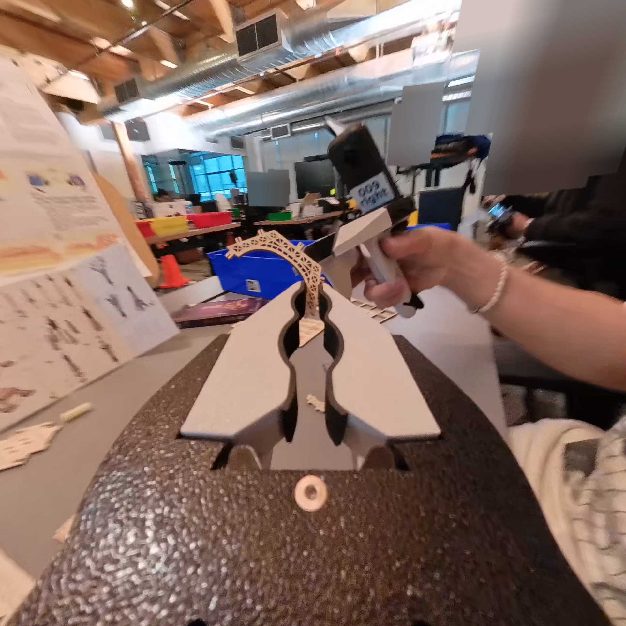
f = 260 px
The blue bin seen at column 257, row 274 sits 59.7 cm from the camera.
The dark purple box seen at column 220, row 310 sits 53.3 cm from the camera.
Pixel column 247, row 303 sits 55.5 cm from the camera.
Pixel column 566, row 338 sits 28.5 cm from the camera.
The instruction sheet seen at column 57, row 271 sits 38.9 cm from the camera.
